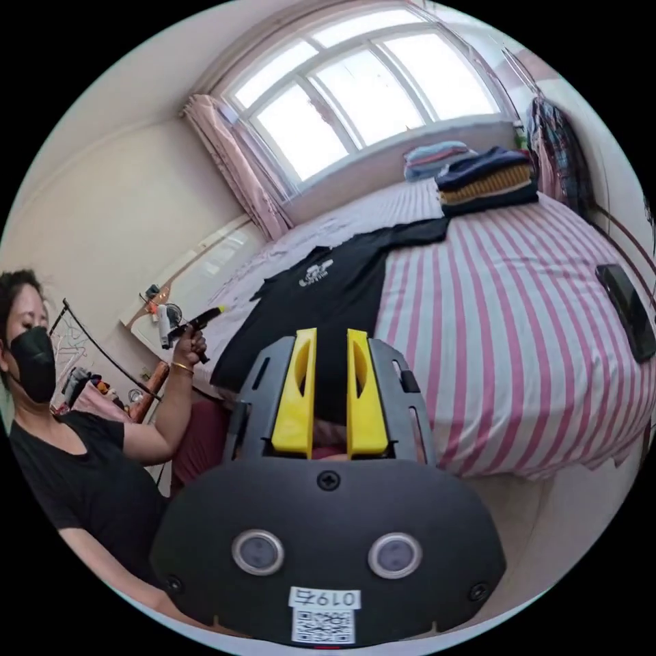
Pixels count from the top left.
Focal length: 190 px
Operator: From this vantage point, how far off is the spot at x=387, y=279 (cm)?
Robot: About 39.8 cm from the camera.
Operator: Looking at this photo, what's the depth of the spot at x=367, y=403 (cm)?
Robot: Roughly 7.3 cm from the viewpoint.
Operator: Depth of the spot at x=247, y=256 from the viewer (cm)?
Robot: Estimated at 201.8 cm.
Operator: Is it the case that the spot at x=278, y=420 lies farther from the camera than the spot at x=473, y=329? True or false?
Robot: False.
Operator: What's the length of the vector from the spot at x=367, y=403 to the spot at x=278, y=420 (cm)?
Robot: Somewhere around 3.6 cm.
